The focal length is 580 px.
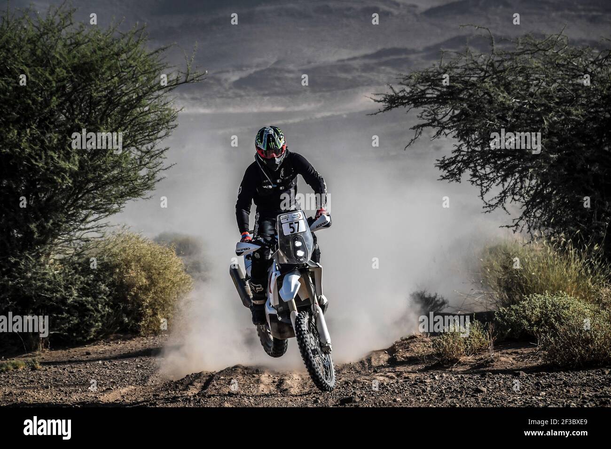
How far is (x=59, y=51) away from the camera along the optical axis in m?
12.9

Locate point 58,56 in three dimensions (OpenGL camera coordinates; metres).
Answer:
(-5.41, 3.68, -12.72)

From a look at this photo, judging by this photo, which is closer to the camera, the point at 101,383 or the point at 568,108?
the point at 101,383

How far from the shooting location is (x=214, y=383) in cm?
810

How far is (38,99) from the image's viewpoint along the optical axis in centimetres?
1252

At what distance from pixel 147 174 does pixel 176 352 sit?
18.2ft

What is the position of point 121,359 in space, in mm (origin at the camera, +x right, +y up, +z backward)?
(-3765, -2765, -11906)

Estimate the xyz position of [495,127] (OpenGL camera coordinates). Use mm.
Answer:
(4978, 2535, -15273)

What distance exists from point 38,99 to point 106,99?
1473 mm

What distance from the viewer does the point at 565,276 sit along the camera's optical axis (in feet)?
37.0

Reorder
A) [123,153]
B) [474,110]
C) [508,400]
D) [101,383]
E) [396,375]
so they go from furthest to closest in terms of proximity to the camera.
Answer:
[474,110]
[123,153]
[101,383]
[396,375]
[508,400]

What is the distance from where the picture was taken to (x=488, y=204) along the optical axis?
17281 millimetres

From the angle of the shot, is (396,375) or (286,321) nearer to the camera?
(286,321)

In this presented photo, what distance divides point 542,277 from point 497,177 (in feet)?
19.8

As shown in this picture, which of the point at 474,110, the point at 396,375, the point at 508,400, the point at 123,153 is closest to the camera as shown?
the point at 508,400

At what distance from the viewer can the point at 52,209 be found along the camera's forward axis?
43.3 ft

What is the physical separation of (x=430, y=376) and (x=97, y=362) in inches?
282

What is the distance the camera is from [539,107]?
50.4 feet

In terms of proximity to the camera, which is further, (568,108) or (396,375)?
(568,108)

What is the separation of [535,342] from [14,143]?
10.8 metres

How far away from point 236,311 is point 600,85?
1105cm

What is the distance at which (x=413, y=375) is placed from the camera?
25.9ft

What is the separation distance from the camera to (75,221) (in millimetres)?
13797
